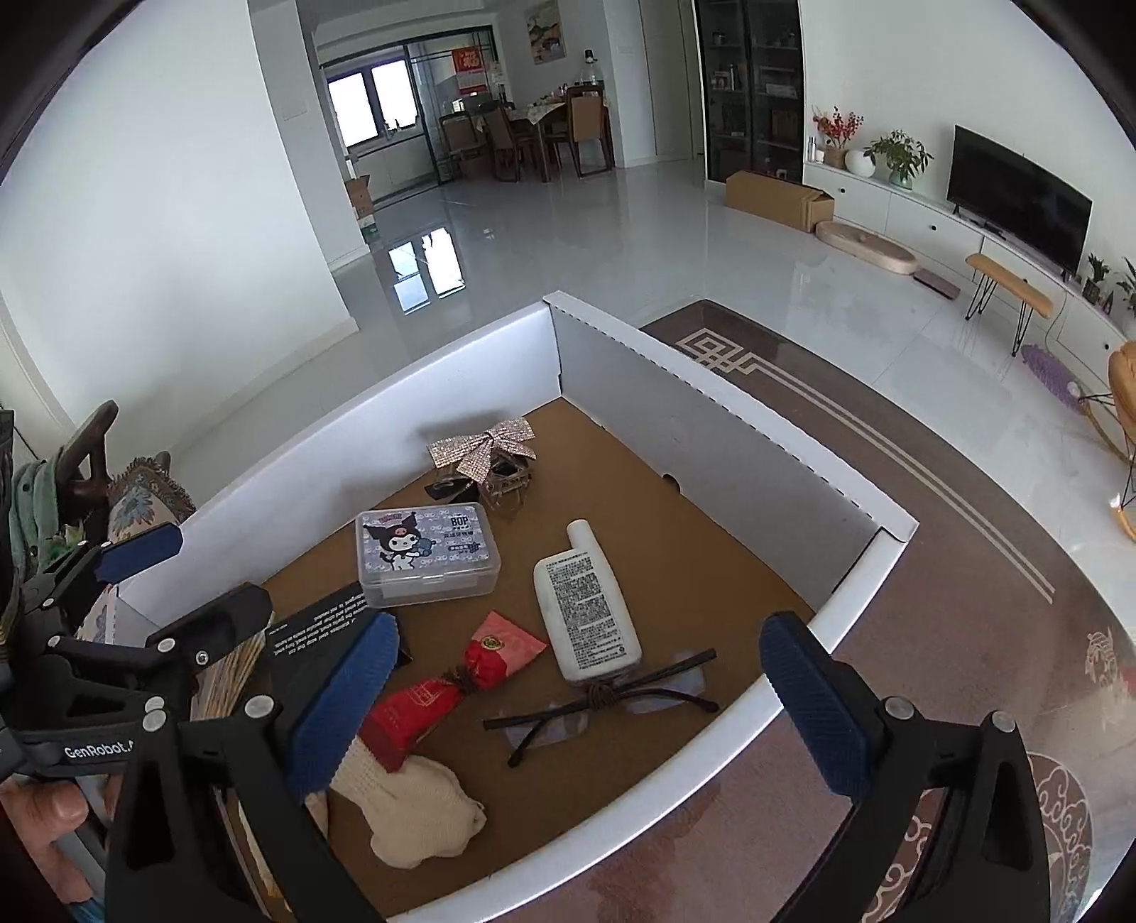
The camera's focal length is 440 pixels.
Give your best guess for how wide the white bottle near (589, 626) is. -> 4.8 cm
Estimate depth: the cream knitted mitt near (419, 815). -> 17.1 cm
